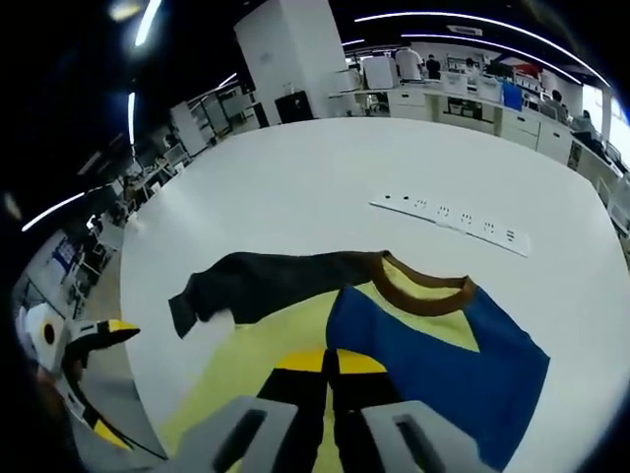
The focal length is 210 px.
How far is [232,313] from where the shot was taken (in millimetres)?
270

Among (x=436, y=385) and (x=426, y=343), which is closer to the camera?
(x=436, y=385)

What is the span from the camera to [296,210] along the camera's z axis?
405mm

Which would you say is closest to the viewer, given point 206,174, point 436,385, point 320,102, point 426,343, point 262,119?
point 436,385

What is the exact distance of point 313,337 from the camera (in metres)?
0.22

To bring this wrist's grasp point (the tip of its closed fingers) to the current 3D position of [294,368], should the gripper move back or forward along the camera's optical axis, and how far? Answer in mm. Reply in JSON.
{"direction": "back", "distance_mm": 43}

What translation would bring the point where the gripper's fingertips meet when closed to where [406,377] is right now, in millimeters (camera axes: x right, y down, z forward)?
(65, 65, 34)

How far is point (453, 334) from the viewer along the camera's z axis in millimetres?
180

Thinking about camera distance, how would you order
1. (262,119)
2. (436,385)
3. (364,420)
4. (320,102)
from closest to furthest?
(364,420) → (436,385) → (320,102) → (262,119)

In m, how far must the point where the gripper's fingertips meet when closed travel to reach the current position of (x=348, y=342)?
0.01

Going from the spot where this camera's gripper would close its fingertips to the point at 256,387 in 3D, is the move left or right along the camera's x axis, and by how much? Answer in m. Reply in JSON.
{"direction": "left", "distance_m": 0.091}

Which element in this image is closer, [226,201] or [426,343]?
[426,343]

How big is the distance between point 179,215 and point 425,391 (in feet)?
2.65

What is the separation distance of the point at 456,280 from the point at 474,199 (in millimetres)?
202

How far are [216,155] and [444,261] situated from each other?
4.509 ft

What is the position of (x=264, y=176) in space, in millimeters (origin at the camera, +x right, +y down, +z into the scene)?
(-183, -225, 568)

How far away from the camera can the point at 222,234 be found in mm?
422

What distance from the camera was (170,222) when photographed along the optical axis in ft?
1.93

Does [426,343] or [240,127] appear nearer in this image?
[426,343]

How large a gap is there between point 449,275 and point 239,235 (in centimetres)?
38.4

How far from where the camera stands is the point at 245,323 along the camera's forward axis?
0.832 feet

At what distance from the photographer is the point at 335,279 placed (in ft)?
0.88

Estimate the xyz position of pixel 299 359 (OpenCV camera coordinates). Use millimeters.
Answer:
(-13, 53, 92)

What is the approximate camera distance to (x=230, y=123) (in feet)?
16.39

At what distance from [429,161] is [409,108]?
1.77 m

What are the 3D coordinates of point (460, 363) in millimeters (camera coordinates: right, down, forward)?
(133, 109, 152)

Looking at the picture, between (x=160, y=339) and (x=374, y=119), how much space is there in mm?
1015
